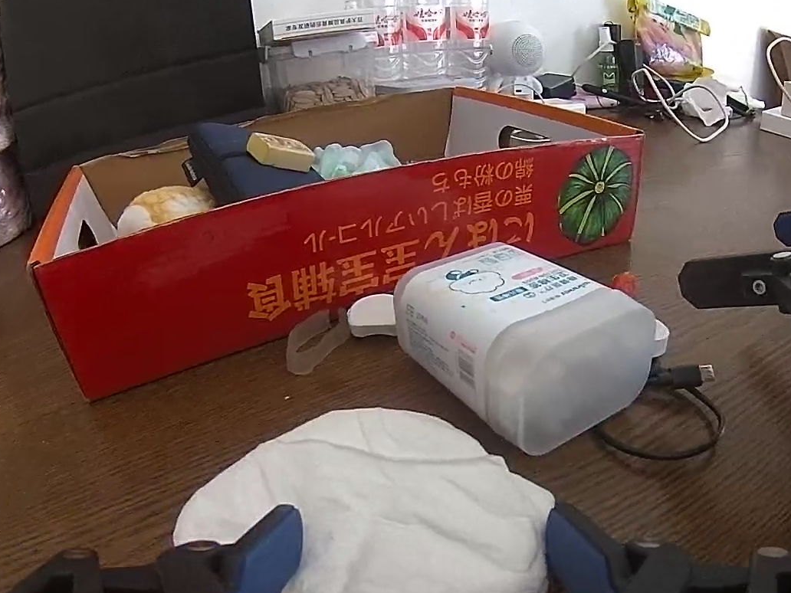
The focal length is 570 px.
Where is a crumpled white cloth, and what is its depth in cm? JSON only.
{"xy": [400, 520], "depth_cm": 14.8}
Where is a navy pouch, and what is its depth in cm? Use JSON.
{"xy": [235, 164], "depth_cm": 26.6}
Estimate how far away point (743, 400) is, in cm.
21.3
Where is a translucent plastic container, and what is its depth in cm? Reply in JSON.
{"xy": [523, 344], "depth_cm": 17.5}
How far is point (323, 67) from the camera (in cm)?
53.4
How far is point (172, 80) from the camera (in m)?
0.46
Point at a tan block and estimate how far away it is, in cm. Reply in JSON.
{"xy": [279, 152], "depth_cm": 27.3}
